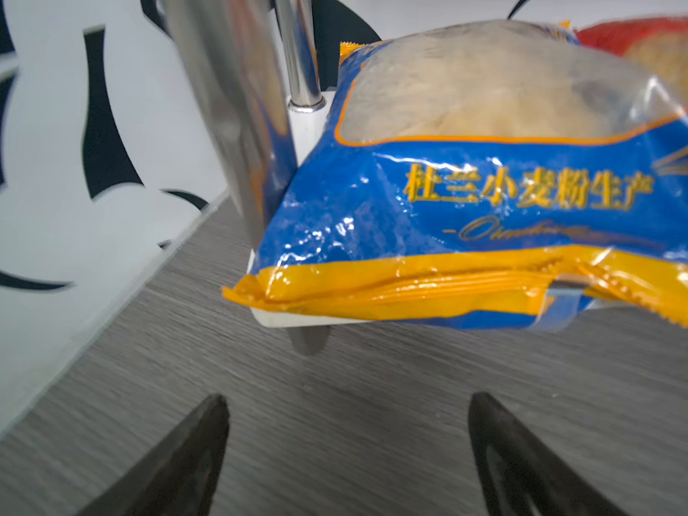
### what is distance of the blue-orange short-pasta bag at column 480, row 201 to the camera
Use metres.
0.087

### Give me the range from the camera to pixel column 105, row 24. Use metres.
0.211

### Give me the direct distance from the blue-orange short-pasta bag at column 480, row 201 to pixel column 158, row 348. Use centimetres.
19.4

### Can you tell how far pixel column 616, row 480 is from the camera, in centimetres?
13.5

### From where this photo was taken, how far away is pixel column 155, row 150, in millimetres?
270

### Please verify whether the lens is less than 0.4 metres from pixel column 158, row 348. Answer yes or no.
yes

